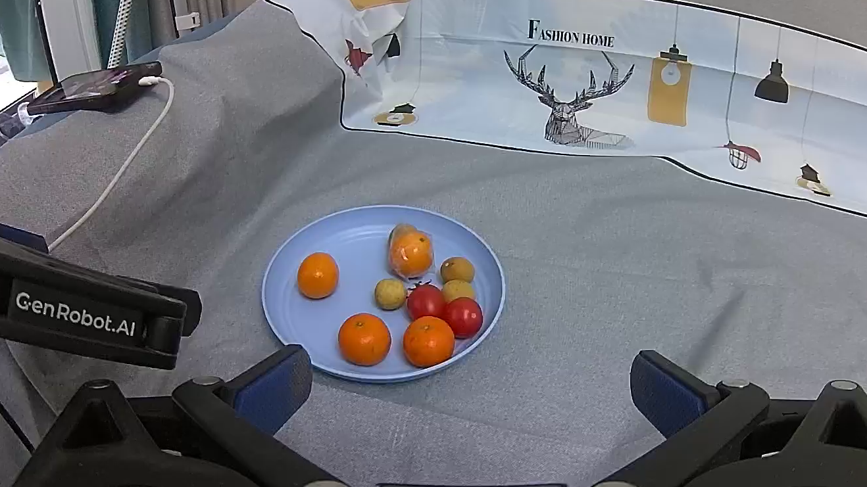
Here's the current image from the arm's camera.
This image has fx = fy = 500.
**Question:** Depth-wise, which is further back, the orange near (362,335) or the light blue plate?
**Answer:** The light blue plate is farther.

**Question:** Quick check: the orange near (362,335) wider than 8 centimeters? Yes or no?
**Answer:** no

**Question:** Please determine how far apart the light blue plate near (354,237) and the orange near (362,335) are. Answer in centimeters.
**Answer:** About 14 centimeters.

